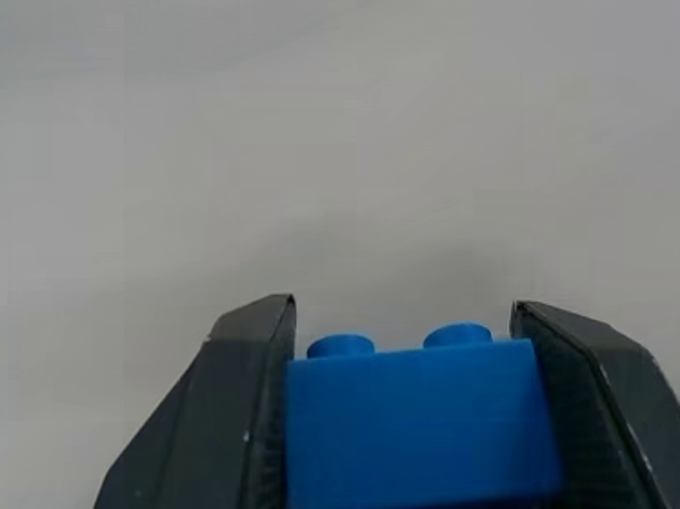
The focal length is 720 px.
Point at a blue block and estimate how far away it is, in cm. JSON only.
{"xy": [402, 439], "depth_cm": 8.1}
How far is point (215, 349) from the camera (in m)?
0.084
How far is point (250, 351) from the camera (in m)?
0.084
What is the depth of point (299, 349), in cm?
10.9
